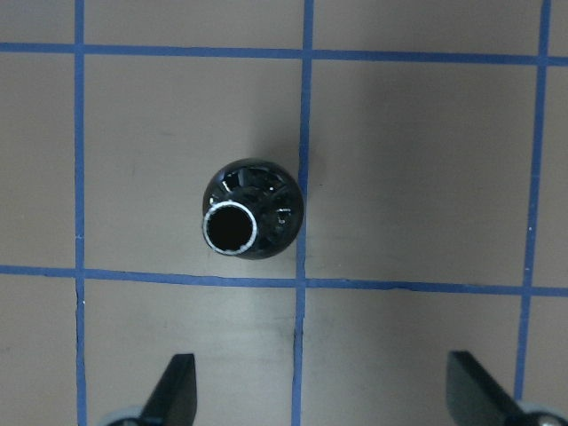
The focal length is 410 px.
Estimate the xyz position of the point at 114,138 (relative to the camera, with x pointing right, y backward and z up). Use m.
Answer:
(-0.184, -0.436, 0.078)

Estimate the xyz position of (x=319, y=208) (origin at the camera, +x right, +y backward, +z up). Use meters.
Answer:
(0.033, -0.437, 0.004)

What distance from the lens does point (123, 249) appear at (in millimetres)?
446

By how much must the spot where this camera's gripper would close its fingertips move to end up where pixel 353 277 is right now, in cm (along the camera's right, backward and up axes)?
(5.9, -28.2, -1.2)

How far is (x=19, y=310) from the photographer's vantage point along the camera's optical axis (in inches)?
17.90

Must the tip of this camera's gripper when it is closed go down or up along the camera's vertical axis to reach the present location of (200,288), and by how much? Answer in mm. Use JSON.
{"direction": "down", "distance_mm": 25}

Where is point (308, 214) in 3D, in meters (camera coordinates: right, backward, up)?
(0.022, -0.437, -0.002)

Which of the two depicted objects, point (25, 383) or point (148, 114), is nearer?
point (148, 114)

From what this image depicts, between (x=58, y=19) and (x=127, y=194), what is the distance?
196mm

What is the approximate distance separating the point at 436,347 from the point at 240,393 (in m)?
0.220

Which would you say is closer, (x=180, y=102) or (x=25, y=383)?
(x=180, y=102)

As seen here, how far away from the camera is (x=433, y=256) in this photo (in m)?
0.438

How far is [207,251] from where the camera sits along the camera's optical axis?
1.456 ft

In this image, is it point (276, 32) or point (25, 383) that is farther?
point (25, 383)

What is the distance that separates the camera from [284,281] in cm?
44.4

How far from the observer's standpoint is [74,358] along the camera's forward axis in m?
0.457

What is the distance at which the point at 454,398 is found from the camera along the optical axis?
0.139 m

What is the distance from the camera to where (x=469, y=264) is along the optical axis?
1.436ft

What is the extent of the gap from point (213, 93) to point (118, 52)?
0.354ft

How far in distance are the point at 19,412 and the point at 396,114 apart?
534 millimetres

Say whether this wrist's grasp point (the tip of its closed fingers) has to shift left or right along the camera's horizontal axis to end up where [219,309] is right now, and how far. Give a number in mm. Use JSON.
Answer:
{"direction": "left", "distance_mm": 86}

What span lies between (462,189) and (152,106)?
33.8 centimetres

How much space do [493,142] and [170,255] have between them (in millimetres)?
362

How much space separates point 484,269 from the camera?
438 millimetres

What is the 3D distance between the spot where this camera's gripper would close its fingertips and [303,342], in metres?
0.301
